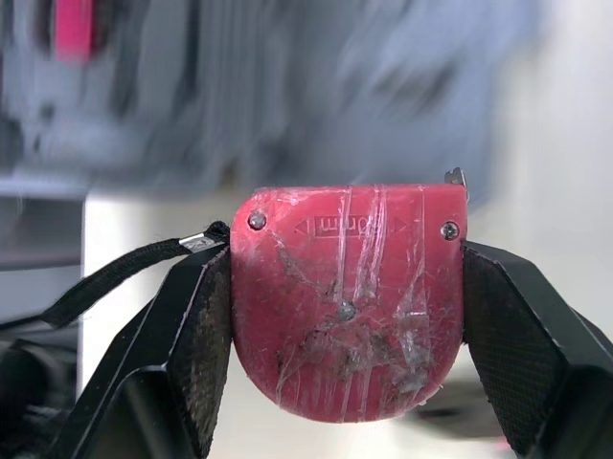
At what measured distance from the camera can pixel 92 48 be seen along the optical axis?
16.9cm

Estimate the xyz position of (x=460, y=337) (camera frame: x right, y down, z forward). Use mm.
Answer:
(37, 26, 90)

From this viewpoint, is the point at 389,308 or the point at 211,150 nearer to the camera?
the point at 389,308

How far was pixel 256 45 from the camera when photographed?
0.559ft

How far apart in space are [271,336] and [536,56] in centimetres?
18.9

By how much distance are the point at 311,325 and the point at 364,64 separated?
14.0cm

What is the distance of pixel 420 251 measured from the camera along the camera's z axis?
8.9 centimetres

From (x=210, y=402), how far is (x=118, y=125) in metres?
0.149

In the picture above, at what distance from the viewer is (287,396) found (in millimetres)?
89

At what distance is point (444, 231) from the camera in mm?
90

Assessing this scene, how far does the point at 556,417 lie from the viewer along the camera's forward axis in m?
0.059

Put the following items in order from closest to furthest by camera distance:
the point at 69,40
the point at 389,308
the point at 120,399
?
the point at 120,399 → the point at 389,308 → the point at 69,40

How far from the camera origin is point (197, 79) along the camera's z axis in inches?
6.81

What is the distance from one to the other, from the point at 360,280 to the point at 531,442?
0.043 meters

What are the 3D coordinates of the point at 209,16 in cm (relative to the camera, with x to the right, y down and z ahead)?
(-4.6, -9.9, 17.2)

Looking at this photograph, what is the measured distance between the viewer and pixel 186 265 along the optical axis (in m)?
0.077

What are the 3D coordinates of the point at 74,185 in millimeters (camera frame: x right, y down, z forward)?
(-110, -21, 174)

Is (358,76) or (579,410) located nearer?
(579,410)

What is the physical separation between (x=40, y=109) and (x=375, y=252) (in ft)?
0.567

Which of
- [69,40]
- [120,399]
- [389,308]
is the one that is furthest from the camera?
[69,40]

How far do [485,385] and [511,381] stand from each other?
1.5 cm

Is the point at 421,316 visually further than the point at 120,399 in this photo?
Yes

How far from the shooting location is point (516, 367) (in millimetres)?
67
